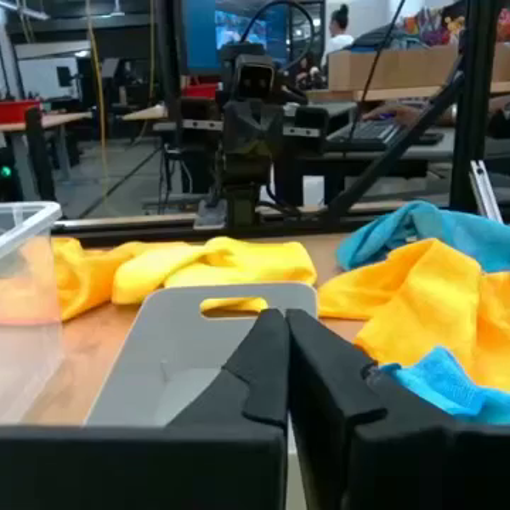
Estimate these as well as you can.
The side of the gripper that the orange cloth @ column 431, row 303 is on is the right.
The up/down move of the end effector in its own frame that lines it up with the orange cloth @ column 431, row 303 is 12.5 centimetres down.
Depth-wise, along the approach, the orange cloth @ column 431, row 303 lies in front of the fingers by 28.2 centimetres.
